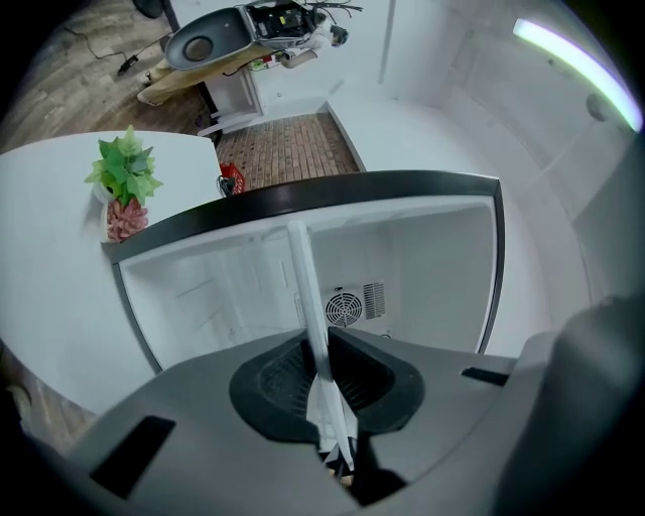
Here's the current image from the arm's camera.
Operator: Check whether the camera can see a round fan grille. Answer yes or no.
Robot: Yes
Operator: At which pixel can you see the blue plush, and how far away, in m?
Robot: This photo doesn't show any blue plush.
